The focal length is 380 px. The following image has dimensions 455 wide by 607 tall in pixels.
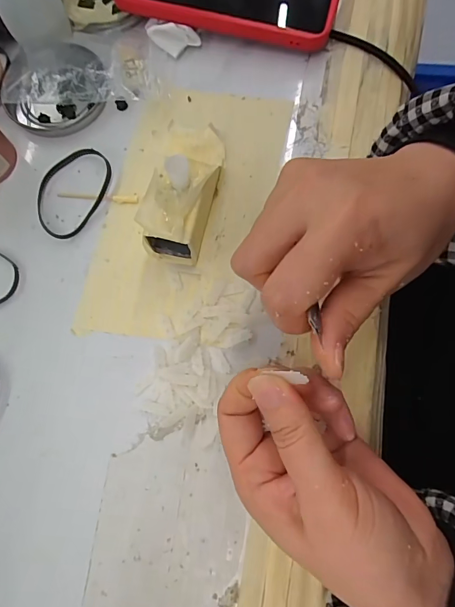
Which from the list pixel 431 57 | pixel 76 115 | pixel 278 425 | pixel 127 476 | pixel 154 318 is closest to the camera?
pixel 278 425

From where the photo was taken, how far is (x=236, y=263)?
0.180 metres

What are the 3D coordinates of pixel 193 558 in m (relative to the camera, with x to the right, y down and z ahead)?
(-0.019, 0.144, 0.211)

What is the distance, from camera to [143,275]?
262 millimetres

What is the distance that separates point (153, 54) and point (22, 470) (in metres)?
0.313

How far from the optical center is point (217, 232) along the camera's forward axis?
269mm

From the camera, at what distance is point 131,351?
0.810ft

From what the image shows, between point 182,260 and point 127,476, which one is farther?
point 182,260

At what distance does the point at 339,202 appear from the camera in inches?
6.04

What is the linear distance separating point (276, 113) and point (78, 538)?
0.312 metres

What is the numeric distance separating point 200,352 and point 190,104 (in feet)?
0.632

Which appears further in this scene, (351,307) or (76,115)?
(76,115)

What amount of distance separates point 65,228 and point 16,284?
51 millimetres

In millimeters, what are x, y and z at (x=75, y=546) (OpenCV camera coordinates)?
(-87, 141, 215)

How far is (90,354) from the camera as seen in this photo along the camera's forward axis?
0.248 m

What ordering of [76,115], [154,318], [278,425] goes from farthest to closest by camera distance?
[76,115], [154,318], [278,425]

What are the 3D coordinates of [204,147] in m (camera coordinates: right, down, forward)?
(-0.014, -0.098, 0.249)

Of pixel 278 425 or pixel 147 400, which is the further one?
pixel 147 400

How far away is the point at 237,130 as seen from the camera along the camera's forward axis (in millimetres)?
291

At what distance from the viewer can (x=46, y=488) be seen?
0.741ft

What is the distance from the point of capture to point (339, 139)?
11.20 inches

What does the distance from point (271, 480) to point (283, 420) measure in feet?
0.116

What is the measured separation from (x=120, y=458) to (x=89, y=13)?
13.88 inches
